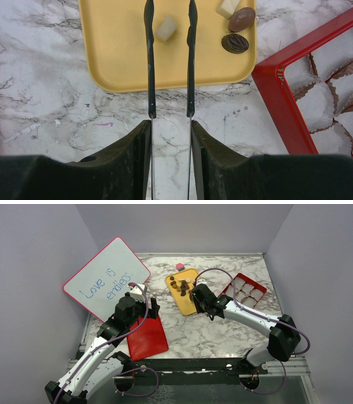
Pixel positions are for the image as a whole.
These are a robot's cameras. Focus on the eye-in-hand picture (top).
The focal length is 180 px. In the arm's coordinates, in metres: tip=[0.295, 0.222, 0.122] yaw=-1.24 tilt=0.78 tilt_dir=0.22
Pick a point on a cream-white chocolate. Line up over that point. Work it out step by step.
Cream-white chocolate: at (166, 29)
Where the gripper would land: (165, 107)
Offset right in the image ≈ 0.001 m
Offset up in the image ≈ 0.098 m
Image right, in the arm's axes = (cos(yaw), sin(yaw)) = (cos(-1.24), sin(-1.24)) = (0.325, -0.946)
Image up, in the arm's axes = (-sin(yaw), cos(yaw)) = (0.946, 0.325)
Move = offset right × image right + offset up × image up = 0.001 × (0.325, -0.946) + 0.098 × (0.946, 0.325) = (0.093, 0.031) m
Target = tip + move = (0.295, 0.222) + (0.093, 0.031) = (0.388, 0.253) m
Length of the move = √(0.093² + 0.031²) = 0.098 m
Already lined up (within 0.02 m)? 0.098 ≥ 0.02, so no
